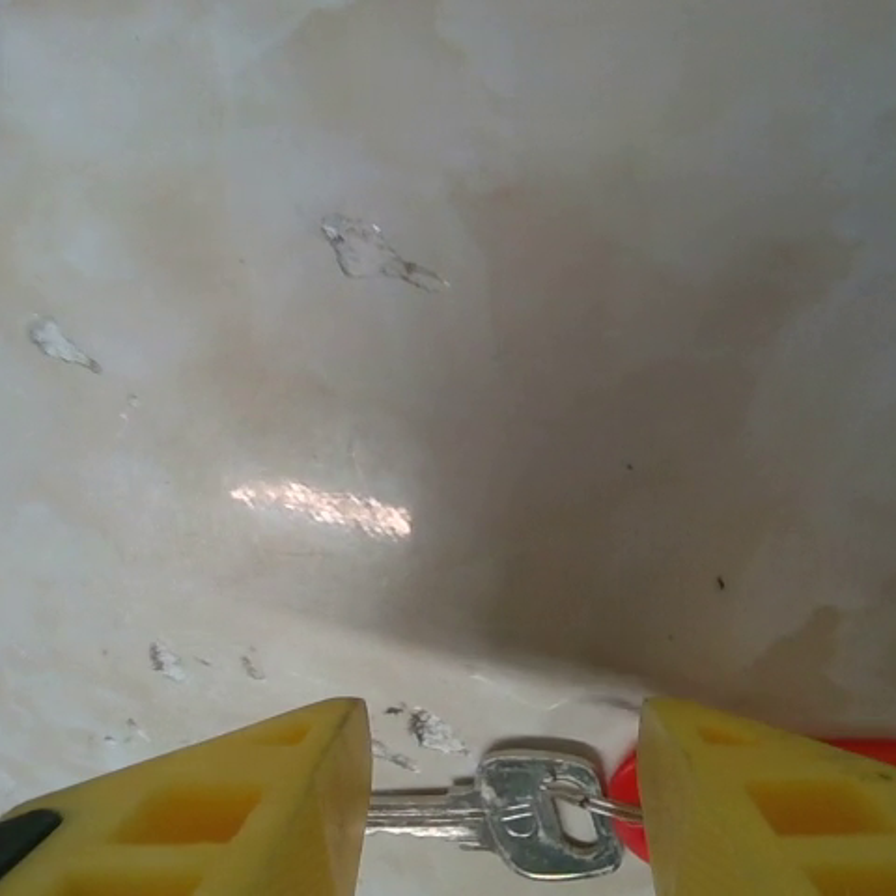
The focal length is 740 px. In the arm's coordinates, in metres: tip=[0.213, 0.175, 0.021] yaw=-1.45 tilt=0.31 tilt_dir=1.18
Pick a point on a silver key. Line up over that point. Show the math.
Silver key: pixel (503, 812)
Going straight down, the gripper lands at: (530, 673)
Error right in the picture ≈ -0.004 m
Error up in the picture ≈ -0.026 m
Picture right, in the arm's axes = (cos(yaw), sin(yaw)) = (cos(-1.45), sin(-1.45)) = (0.121, -0.993)
Picture up, in the arm's axes = (-sin(yaw), cos(yaw)) = (0.993, 0.121)
Move = error right × picture right + error up × picture up = -0.004 × (0.121, -0.993) + (-0.026) × (0.993, 0.121) = (-0.026, 0.001) m
Target = tip + move = (0.213, 0.175) + (-0.026, 0.001) = (0.187, 0.176) m
Length of the move = √((-0.026)² + 0.001²) = 0.026 m
Already lined up (within 0.02 m)? 0.026 ≥ 0.02, so no
